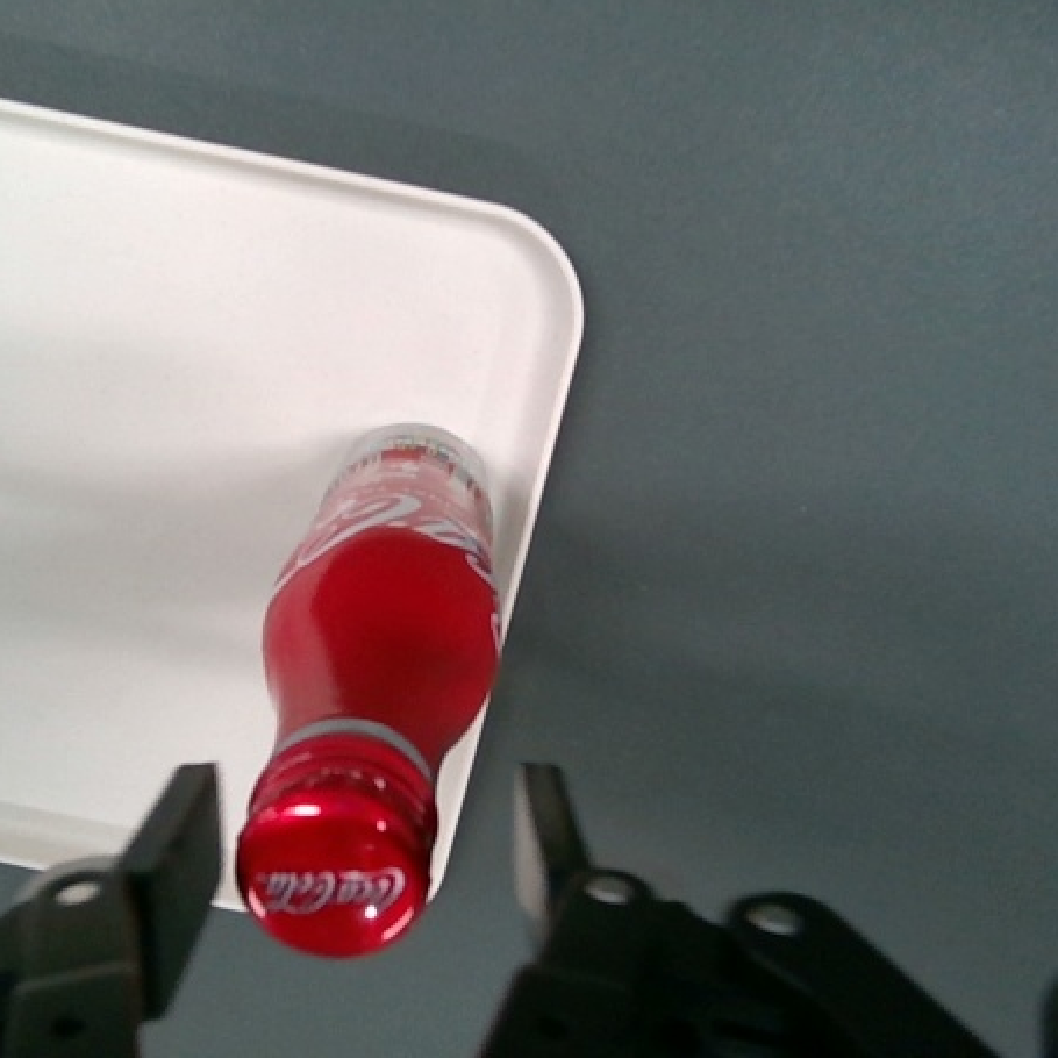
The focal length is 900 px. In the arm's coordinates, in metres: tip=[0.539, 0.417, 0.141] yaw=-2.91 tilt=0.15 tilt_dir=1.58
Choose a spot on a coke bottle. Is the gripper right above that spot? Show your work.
Coke bottle: pixel (375, 642)
Where the gripper would land: (357, 808)
Gap right in the picture ≈ 0.003 m
Gap up in the picture ≈ 0.024 m
Picture right, in the arm's axes = (cos(yaw), sin(yaw)) = (cos(-2.91), sin(-2.91)) = (-0.973, -0.230)
Picture up, in the arm's axes = (-sin(yaw), cos(yaw)) = (0.230, -0.973)
Move = gap right × picture right + gap up × picture up = 0.003 × (-0.973, -0.230) + 0.024 × (0.230, -0.973) = (0.003, -0.024) m
New position = tip + move = (0.539, 0.417) + (0.003, -0.024) = (0.542, 0.393) m
Length of the move = √(0.003² + (-0.024)²) = 0.024 m
Lined up (within 0.02 m)? 0.024 ≥ 0.02, so no
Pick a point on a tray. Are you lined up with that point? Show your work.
Tray: pixel (10, 408)
Where the gripper would land: (357, 808)
Gap right in the picture ≈ -0.129 m
Gap up in the picture ≈ 0.047 m
Picture right, in the arm's axes = (cos(yaw), sin(yaw)) = (cos(-2.91), sin(-2.91)) = (-0.973, -0.230)
Picture up, in the arm's axes = (-sin(yaw), cos(yaw)) = (0.230, -0.973)
Move = gap right × picture right + gap up × picture up = -0.129 × (-0.973, -0.230) + 0.047 × (0.230, -0.973) = (0.136, -0.016) m
New position = tip + move = (0.539, 0.417) + (0.136, -0.016) = (0.675, 0.401) m
Length of the move = √(0.136² + (-0.016)²) = 0.137 m
Lined up (within 0.02 m)? 0.137 ≥ 0.02, so no
